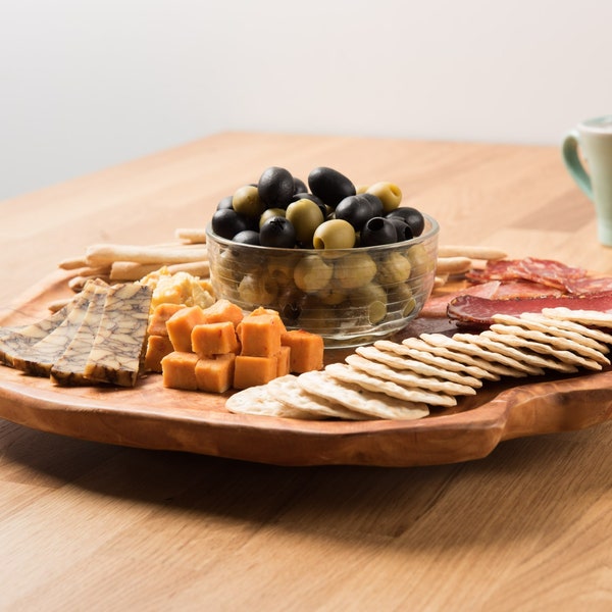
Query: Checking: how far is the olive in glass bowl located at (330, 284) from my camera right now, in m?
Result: The camera is 0.83 metres from the olive in glass bowl located at (330, 284).
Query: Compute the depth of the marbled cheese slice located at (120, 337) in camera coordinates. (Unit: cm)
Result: The depth is 81 centimetres.
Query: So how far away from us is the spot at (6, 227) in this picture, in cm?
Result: I'd estimate 130 centimetres.
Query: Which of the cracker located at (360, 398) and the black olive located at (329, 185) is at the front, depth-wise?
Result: Going with the cracker.
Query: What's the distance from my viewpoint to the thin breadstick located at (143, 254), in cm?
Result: The thin breadstick located at (143, 254) sits about 97 centimetres away.
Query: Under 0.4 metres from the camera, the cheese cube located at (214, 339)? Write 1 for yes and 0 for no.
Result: 0
